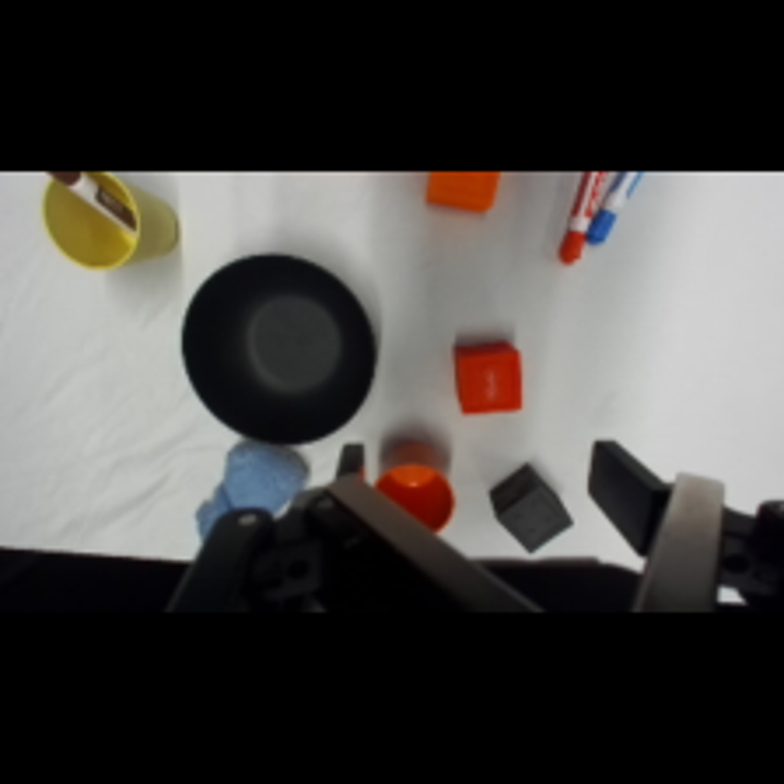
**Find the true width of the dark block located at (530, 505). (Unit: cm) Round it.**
6 centimetres.

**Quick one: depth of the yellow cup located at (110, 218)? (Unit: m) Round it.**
0.37 metres.

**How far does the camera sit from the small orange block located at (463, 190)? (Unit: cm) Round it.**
37 centimetres.

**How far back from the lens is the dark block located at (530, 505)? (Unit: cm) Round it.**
44 centimetres.

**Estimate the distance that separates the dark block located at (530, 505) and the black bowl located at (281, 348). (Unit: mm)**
305 millimetres.

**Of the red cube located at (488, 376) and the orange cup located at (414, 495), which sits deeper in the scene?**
The orange cup.

